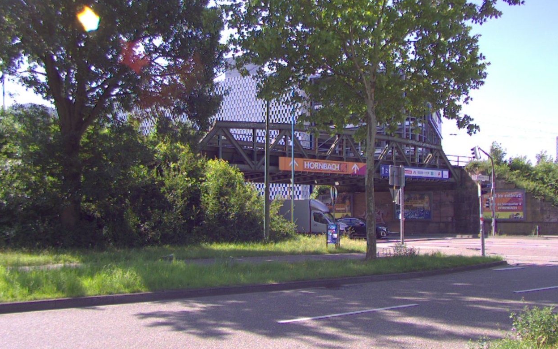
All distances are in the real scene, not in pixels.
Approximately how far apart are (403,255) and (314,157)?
74.9ft

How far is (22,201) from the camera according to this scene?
16816 mm

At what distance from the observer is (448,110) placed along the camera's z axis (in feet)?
54.3

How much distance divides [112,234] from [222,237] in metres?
5.37

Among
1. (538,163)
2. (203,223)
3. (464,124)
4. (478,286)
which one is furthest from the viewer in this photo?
(538,163)

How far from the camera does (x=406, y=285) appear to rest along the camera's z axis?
33.3ft

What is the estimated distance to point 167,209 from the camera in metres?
21.7

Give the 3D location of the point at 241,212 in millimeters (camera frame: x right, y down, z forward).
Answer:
(-1976, 1932, 23061)

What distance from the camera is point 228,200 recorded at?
914 inches

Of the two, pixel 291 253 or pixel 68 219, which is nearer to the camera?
pixel 291 253

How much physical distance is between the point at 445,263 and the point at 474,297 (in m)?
5.48

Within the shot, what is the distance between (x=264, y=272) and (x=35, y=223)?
491 inches

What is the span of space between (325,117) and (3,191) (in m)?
13.5

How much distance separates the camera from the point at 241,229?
2289cm

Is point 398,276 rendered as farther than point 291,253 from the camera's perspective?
No

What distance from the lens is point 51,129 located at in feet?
64.0

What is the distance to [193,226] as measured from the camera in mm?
21704

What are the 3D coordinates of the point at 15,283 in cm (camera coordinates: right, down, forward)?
(-496, 197, 799)

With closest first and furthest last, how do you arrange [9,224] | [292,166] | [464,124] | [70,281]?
1. [70,281]
2. [464,124]
3. [9,224]
4. [292,166]

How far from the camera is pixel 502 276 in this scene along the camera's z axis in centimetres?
1166

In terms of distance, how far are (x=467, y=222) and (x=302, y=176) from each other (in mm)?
17065

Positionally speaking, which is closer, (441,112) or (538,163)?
(441,112)

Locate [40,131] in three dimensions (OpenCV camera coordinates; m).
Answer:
(-9.83, -1.71, 17.99)
